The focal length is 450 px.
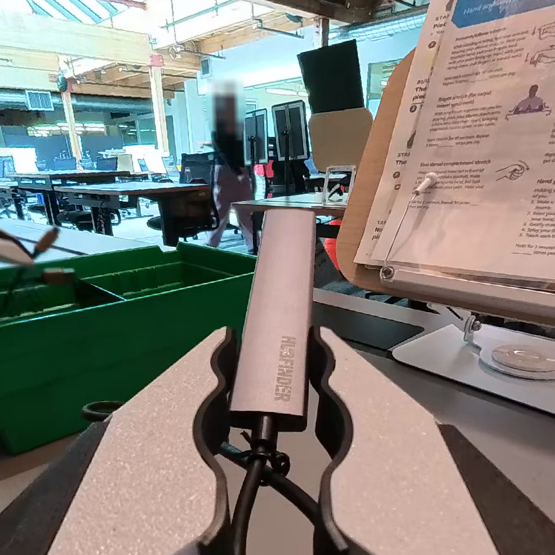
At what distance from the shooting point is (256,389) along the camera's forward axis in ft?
0.393

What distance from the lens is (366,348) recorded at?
0.515 m

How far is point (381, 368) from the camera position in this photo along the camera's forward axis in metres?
0.455

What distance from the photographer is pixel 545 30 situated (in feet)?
1.324

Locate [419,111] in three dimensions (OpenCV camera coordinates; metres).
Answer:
(0.128, -0.139, 0.452)

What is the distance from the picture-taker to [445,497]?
0.070m

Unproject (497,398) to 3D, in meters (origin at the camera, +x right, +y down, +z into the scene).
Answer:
(0.195, 0.112, 0.389)

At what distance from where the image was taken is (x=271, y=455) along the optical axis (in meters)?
0.108

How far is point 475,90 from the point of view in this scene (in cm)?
42.4

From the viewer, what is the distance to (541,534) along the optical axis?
0.210ft

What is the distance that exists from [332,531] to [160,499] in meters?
0.029
